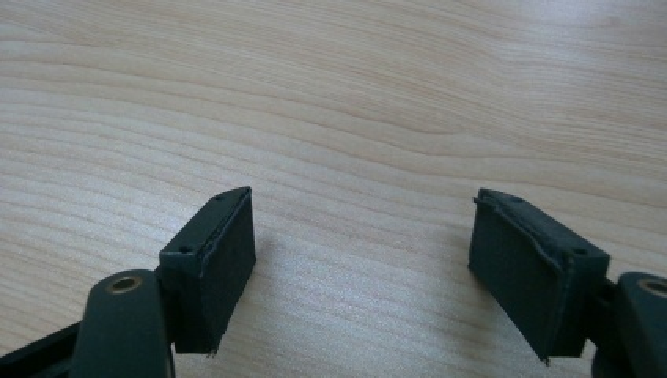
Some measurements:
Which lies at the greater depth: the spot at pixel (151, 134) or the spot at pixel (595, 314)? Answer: spot at pixel (151, 134)
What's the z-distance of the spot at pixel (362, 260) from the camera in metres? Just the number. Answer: 0.107
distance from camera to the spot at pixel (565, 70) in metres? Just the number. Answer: 0.147
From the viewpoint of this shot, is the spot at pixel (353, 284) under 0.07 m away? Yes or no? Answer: No.
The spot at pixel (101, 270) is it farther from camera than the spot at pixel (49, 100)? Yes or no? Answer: No.
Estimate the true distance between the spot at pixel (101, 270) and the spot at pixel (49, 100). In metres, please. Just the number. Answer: 0.084
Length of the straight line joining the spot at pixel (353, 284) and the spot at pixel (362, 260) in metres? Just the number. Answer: 0.008
